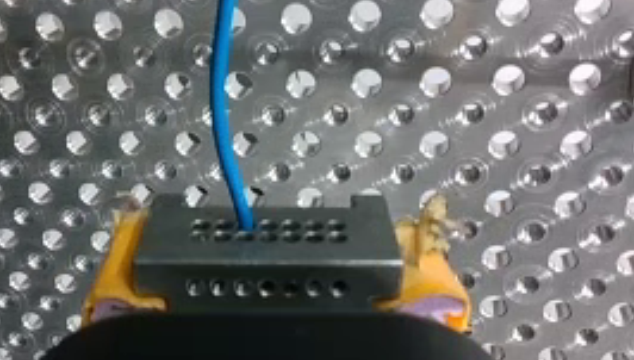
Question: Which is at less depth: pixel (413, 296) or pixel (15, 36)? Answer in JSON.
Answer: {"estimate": "pixel (413, 296)"}

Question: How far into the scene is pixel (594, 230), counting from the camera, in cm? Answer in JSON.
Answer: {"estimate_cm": 22.8}

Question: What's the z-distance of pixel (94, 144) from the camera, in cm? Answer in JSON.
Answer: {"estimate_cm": 24.2}

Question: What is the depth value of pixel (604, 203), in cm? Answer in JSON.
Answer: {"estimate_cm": 22.4}

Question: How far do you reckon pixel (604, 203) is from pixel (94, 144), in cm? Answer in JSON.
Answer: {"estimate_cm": 16.6}

